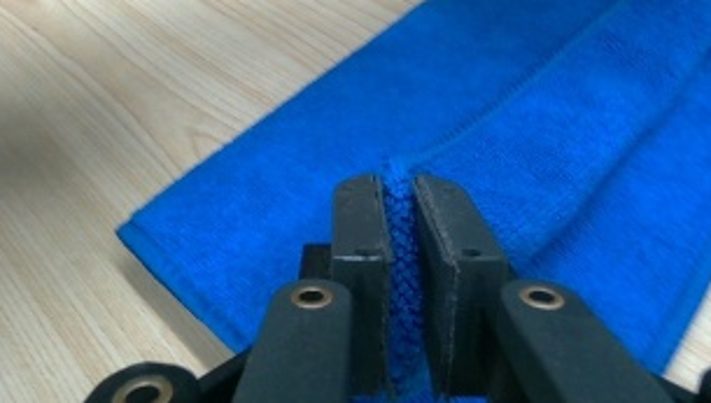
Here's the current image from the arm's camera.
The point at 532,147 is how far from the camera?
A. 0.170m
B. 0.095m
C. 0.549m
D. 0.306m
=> A
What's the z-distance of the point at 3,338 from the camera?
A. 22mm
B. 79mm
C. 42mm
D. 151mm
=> D
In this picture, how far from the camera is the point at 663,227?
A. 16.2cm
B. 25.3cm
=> A
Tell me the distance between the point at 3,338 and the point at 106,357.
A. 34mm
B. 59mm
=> A
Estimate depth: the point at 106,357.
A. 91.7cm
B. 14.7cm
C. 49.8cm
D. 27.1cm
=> B
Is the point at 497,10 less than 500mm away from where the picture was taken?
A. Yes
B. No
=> A
